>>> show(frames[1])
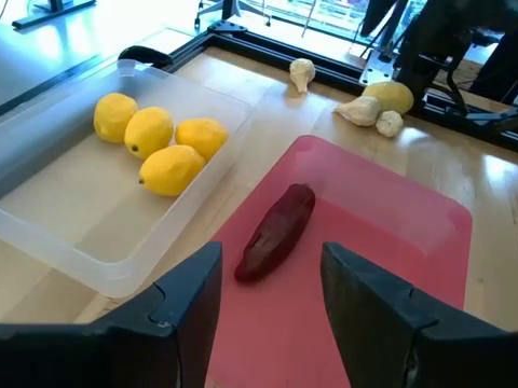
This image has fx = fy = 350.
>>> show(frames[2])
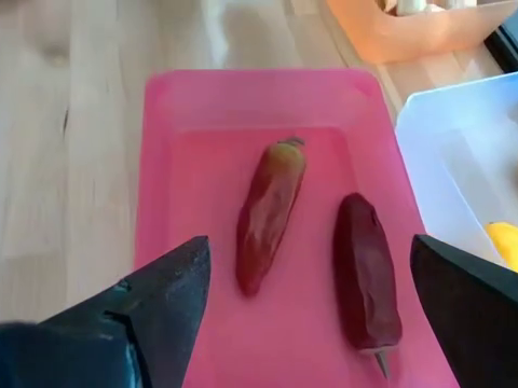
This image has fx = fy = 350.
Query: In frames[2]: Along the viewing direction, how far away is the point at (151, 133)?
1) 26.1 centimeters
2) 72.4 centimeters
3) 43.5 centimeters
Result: 1
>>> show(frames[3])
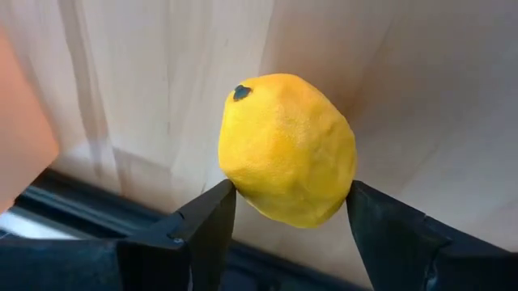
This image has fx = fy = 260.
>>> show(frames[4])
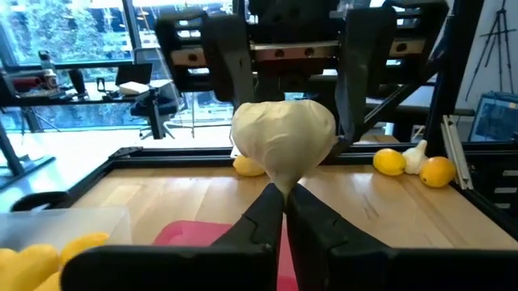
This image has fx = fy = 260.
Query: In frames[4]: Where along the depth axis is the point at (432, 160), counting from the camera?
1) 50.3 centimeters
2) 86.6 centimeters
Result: 1
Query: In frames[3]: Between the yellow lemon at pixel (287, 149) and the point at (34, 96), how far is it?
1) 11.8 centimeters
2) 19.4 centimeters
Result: 2
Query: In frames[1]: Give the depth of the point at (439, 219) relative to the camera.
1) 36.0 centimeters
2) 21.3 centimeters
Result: 1
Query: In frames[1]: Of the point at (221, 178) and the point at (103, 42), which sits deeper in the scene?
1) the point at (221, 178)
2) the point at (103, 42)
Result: 2
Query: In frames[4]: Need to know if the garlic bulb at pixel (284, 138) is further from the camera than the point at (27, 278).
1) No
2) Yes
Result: 1
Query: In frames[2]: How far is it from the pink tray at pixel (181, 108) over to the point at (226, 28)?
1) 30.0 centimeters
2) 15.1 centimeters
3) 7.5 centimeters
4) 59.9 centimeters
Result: 2
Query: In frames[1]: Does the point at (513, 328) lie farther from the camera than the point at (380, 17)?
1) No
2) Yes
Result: 1
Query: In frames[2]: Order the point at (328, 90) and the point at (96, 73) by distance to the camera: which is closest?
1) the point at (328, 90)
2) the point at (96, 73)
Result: 1
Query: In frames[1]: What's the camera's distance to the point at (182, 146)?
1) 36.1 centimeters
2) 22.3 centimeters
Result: 1
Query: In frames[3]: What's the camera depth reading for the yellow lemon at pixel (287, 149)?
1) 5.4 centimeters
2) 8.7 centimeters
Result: 2
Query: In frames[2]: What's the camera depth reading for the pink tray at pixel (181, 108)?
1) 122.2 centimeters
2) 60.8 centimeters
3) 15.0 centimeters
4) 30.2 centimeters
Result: 4
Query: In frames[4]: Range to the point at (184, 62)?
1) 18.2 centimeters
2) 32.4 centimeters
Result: 1
